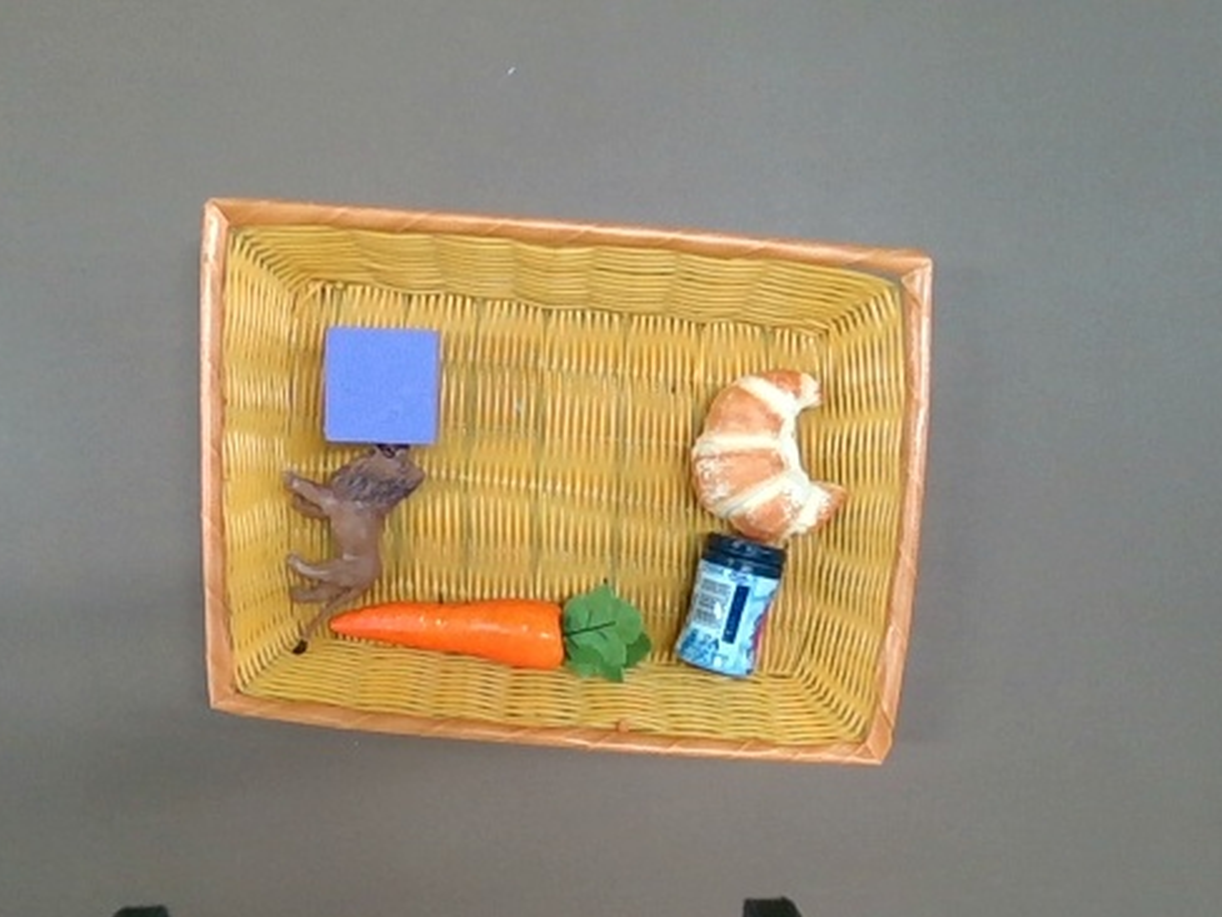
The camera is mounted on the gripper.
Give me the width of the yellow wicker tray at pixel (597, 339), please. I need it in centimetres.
39.1

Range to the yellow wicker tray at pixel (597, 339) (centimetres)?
57.2

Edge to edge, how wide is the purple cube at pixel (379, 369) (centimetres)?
6.0

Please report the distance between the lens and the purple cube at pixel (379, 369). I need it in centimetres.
51.6

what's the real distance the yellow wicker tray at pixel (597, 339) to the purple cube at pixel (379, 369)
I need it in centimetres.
13.6

